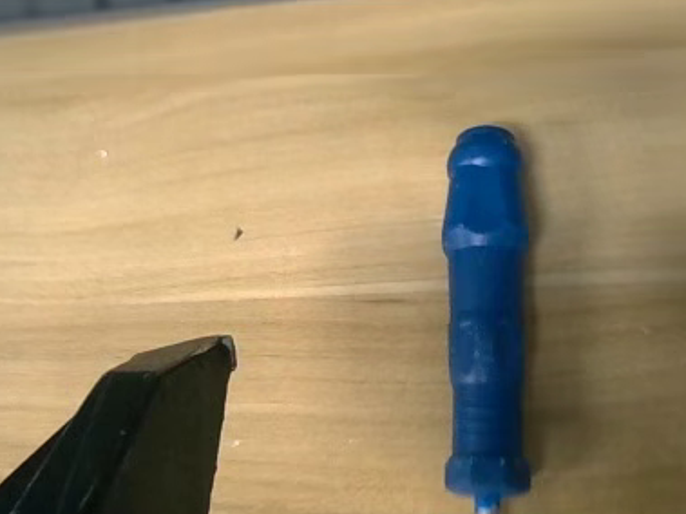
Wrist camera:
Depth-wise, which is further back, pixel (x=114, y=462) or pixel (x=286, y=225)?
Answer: pixel (x=286, y=225)
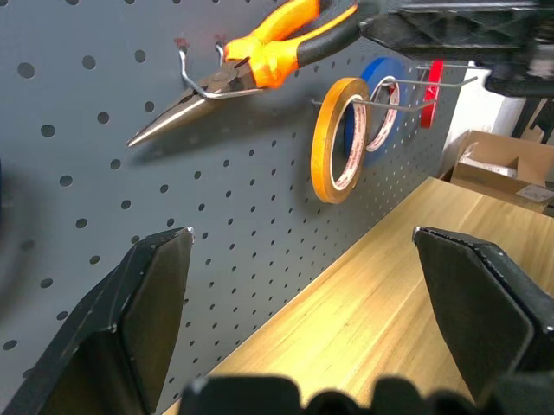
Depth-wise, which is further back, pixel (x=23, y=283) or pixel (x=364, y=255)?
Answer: pixel (x=364, y=255)
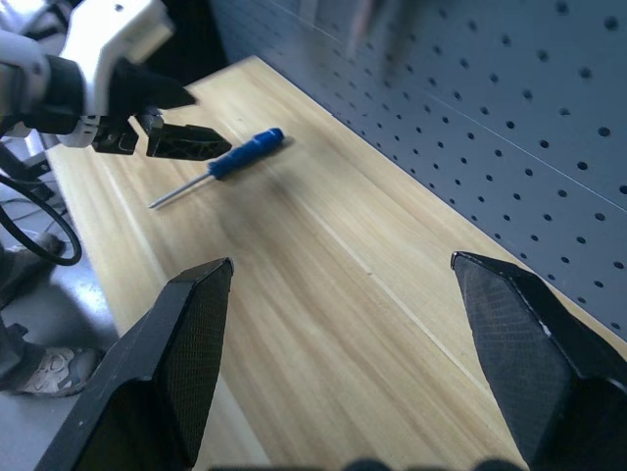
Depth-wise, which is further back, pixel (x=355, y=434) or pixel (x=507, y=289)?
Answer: pixel (x=355, y=434)
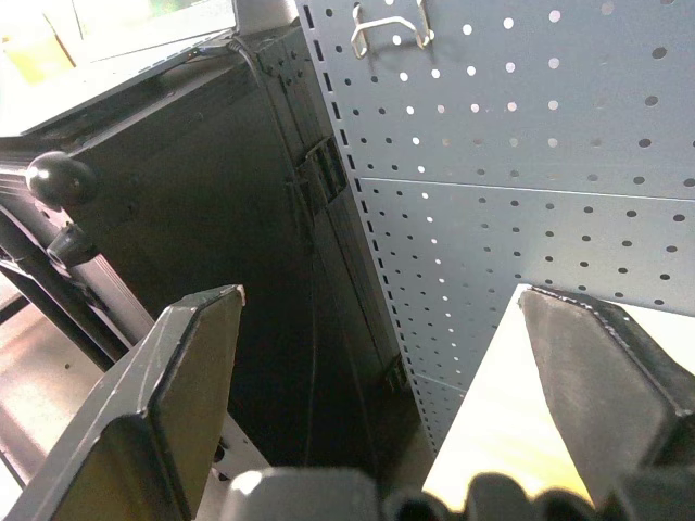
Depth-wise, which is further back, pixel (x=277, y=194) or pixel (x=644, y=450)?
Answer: pixel (x=277, y=194)
